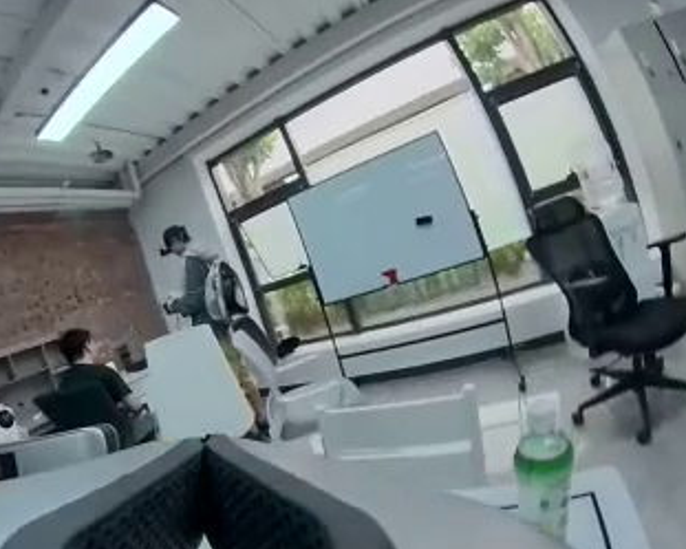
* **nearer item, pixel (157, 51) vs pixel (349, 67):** pixel (157, 51)
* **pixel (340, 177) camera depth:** 236 centimetres
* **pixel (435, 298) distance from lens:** 298 centimetres
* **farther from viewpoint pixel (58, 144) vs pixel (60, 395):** pixel (58, 144)
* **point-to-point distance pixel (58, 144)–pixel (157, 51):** 120 centimetres
